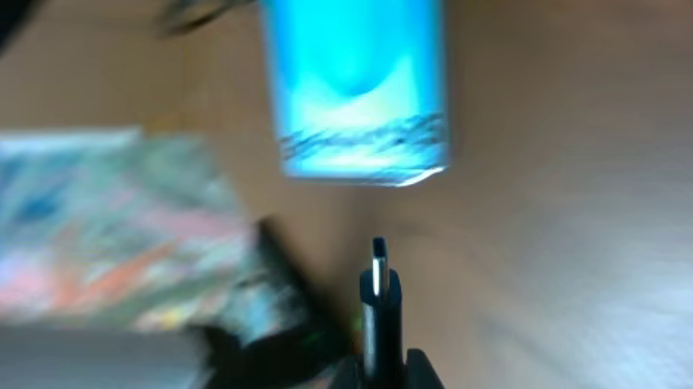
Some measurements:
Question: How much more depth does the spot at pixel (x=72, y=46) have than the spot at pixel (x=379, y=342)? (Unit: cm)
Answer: 69.1 cm

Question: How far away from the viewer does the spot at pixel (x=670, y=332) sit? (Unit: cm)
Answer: 23.2 cm

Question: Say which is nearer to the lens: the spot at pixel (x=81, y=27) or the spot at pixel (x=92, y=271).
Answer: the spot at pixel (x=81, y=27)

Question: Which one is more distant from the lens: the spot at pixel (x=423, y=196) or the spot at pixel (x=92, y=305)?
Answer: the spot at pixel (x=92, y=305)

